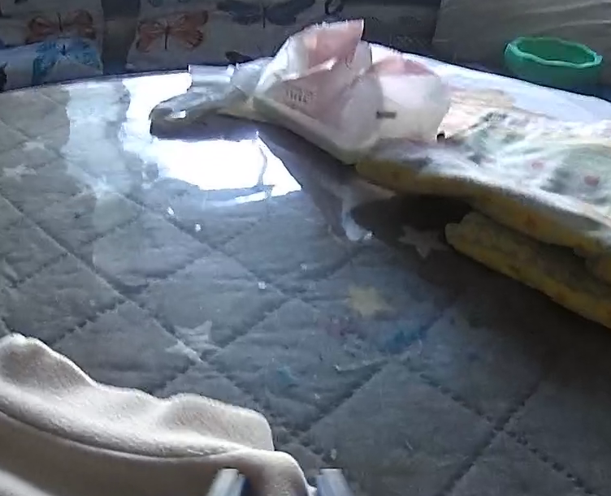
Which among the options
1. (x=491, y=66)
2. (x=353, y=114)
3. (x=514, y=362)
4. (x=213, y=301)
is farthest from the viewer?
(x=491, y=66)

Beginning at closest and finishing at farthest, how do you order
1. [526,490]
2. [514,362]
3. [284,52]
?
1. [526,490]
2. [514,362]
3. [284,52]

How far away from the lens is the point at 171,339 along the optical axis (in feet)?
0.810

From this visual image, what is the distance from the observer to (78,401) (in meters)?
0.182

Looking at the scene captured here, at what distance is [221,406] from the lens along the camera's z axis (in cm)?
18.1

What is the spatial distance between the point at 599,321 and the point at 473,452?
0.322 feet

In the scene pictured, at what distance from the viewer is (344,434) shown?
0.675 ft

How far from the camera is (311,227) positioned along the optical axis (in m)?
0.320

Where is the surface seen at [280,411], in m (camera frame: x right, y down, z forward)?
(-0.009, 0.060, 0.215)

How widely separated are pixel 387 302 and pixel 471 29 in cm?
162.7

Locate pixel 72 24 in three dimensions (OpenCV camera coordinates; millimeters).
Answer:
(-689, -701, 1656)

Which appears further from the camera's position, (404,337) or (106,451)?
(404,337)

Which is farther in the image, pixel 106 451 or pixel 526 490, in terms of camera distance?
pixel 526 490

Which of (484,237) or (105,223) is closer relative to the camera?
(484,237)

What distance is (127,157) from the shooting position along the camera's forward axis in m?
0.394

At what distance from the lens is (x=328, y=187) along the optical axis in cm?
35.6

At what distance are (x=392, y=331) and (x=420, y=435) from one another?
5.6 centimetres

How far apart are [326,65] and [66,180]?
0.183 meters

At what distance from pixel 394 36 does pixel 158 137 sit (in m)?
1.522

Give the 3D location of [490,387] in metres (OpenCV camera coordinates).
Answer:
(0.073, 0.053, 0.225)

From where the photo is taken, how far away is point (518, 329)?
0.833ft

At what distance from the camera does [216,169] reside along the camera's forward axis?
0.376 metres

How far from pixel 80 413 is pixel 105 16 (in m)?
1.821
